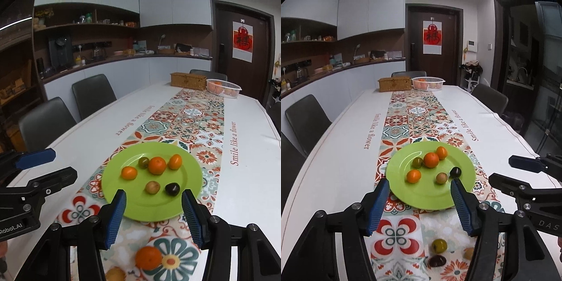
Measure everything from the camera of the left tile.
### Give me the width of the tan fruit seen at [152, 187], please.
Measured across, the tan fruit seen at [152, 187] comes to 3 centimetres.

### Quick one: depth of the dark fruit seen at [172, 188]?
The estimated depth of the dark fruit seen at [172, 188] from the camera is 26 centimetres.

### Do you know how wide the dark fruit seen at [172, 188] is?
Edge to edge, the dark fruit seen at [172, 188] spans 3 centimetres.

